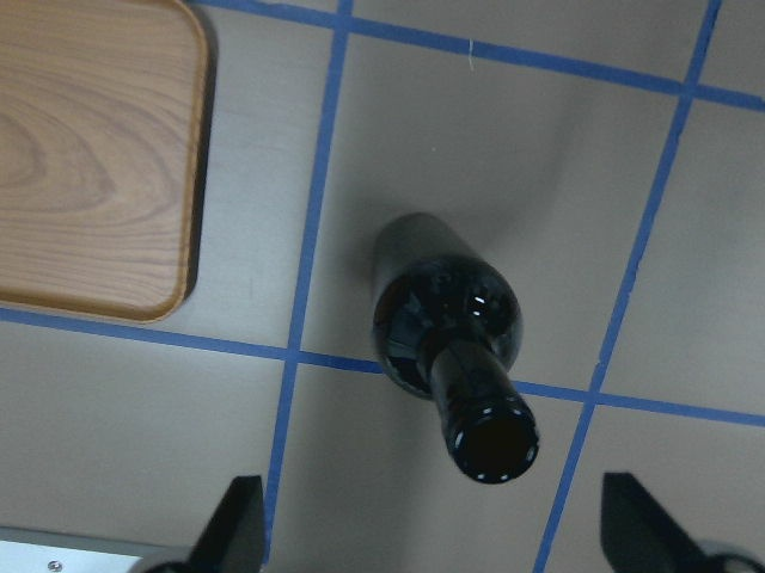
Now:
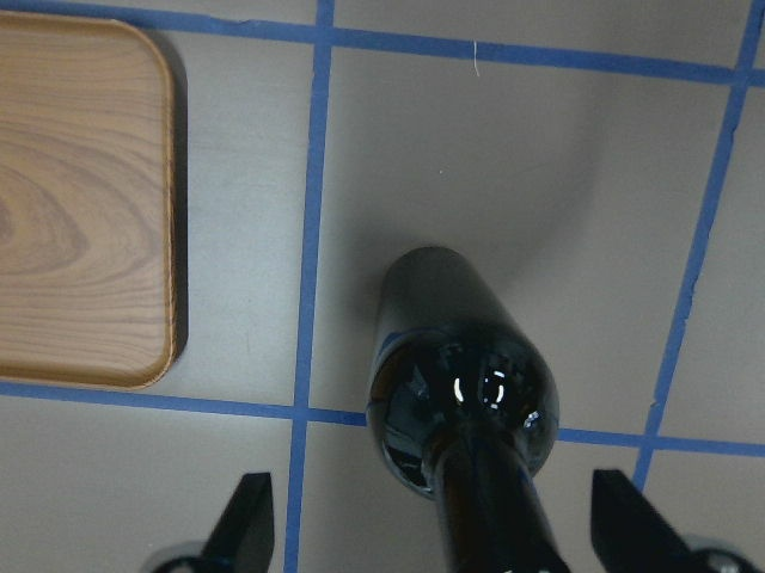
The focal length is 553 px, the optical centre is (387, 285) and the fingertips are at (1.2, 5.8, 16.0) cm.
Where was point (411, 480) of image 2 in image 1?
[407, 381]
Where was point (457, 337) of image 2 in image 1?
[446, 269]
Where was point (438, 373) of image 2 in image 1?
[430, 296]
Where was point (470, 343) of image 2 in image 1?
[457, 273]
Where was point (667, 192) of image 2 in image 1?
[621, 183]
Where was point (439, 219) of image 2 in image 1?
[428, 190]
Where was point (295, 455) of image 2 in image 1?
[285, 393]
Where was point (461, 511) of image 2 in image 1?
[450, 380]
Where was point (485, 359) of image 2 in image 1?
[469, 287]
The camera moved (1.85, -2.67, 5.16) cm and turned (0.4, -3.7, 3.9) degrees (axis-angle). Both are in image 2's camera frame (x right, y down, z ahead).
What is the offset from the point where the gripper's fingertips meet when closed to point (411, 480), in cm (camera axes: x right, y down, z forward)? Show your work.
In image 1: (407, 381)
Lens distortion: small
Without the rotation = (407, 381) rotated by (-0.4, 3.7, -3.9) degrees = (450, 383)
Disparity in y = 383 - 480 = -97 px
Pixels from centre = 383 - 285 = 98 px
Depth = (focal length * move down - pixels from centre * move ahead) / disparity = (553 * (-2.67) - 98 * 5.16) / (-97) = (-1476.51 - 505.68) / (-97) = -1982.19 / (-97) = 20.4 cm
Right of the camera = (x - centre x) * depth / focal length = (411 - 387) * 20.4 / 553 = 0.9 cm
Down from the camera = (y - centre y) * depth / focal length = (480 - 285) * 20.4 / 553 = 7.2 cm
Offset = (right, down, depth) - fingertips = (0.9, 7.2, 20.4) - (1.2, 5.8, 16.0) = (-0.3, 1.4, 4.4) cm
Would the fingertips close on that exact spot? no
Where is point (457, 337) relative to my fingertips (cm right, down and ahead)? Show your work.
In image 1: (446, 269)
Lens distortion: small
Without the rotation = (446, 269) rotated by (-0.4, 3.7, -3.9) degrees = (481, 268)
Disparity in y = 268 - 337 = -69 px
Pixels from centre = 268 - 285 = -17 px
Depth = (focal length * move down - pixels from centre * move ahead) / disparity = (553 * (-2.67) - (-17) * 5.16) / (-69) = (-1476.51 - (-87.72)) / (-69) = -1388.79 / (-69) = 20.1 cm
Right of the camera = (x - centre x) * depth / focal length = (457 - 387) * 20.1 / 553 = 2.5 cm
Down from the camera = (y - centre y) * depth / focal length = (337 - 285) * 20.1 / 553 = 1.9 cm
Offset = (right, down, depth) - fingertips = (2.5, 1.9, 20.1) - (1.2, 5.8, 16.0) = (1.3, -3.9, 4.1) cm
Would the fingertips close on that exact spot? no
